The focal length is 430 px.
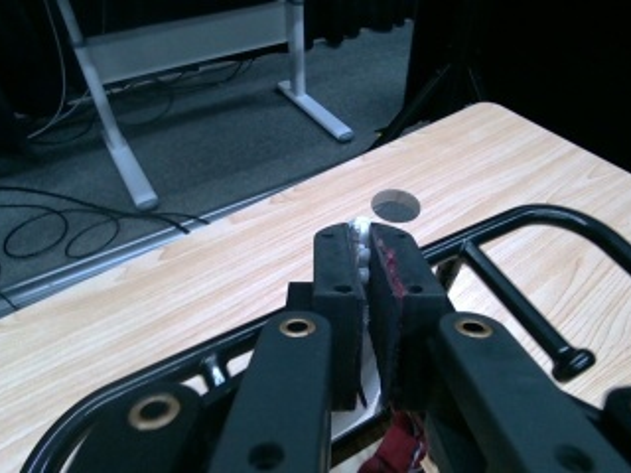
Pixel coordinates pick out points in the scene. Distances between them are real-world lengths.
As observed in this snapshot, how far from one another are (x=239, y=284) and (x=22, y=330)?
0.170 m

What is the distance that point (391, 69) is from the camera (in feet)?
6.715

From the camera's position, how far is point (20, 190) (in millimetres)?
1416

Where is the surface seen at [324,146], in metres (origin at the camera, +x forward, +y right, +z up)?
(1.604, 0.034, 0.335)

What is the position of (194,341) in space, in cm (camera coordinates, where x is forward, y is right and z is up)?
(32.7, -9.2, -8.1)

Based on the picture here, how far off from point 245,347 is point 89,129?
72.34 inches

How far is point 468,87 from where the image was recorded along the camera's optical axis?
144.6cm

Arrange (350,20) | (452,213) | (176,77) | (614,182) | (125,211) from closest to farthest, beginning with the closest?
(452,213) → (614,182) → (125,211) → (176,77) → (350,20)

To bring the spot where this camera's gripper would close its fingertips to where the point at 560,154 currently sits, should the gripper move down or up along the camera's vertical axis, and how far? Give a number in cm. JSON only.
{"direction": "up", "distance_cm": 10.3}

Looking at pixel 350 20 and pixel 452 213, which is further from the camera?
pixel 350 20

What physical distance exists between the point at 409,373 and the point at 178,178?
4.876 feet

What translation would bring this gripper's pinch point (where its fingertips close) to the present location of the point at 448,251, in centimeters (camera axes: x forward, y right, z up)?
(2.7, 3.4, 0.3)

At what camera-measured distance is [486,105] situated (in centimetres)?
56.7

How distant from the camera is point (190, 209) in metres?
1.363

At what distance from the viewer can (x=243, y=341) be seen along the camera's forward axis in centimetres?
10.4

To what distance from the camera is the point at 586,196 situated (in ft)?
1.461

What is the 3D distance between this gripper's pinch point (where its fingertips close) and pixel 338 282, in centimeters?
3.1

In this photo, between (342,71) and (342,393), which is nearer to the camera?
(342,393)

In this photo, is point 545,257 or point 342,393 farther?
point 545,257

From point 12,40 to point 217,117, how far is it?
73.8 centimetres

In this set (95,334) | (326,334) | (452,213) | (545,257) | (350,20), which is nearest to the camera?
(326,334)

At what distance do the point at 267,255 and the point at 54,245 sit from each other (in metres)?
1.131

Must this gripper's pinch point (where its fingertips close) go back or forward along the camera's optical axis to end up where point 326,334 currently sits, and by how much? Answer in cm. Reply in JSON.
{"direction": "back", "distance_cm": 4.5}

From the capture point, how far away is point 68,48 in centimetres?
158.1

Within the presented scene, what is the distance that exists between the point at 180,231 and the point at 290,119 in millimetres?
699

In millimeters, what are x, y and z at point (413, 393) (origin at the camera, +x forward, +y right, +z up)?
(81, 19, -30)

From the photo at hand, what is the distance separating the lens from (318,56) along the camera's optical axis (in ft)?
7.018
